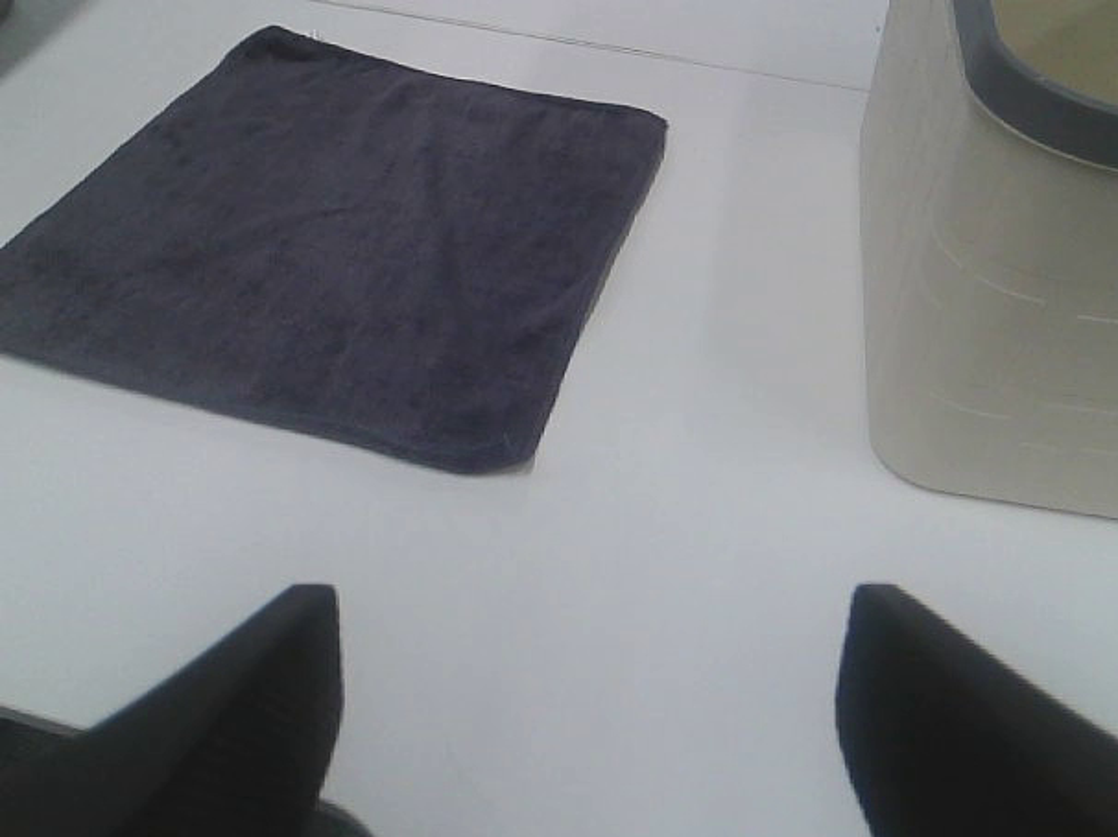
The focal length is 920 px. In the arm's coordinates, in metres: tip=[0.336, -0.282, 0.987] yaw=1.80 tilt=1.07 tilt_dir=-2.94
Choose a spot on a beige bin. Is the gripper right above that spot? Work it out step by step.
Beige bin: at (1024, 314)
Going straight down, the gripper lands: below the image
Gap right in the image ≈ 0.171 m
Gap up in the image ≈ 0.193 m
Image right, in the arm's axes = (cos(yaw), sin(yaw)) = (cos(1.80), sin(1.80)) = (-0.227, 0.974)
Image up, in the arm's axes = (-sin(yaw), cos(yaw)) = (-0.974, -0.227)
Move = gap right × image right + gap up × image up = 0.171 × (-0.227, 0.974) + 0.193 × (-0.974, -0.227) = (-0.227, 0.123) m
Target = tip + move = (0.336, -0.282) + (-0.227, 0.123) = (0.109, -0.159) m
Distance to move = √((-0.227)² + 0.123²) = 0.258 m
Lined up (within 0.02 m)? 0.258 ≥ 0.02, so no
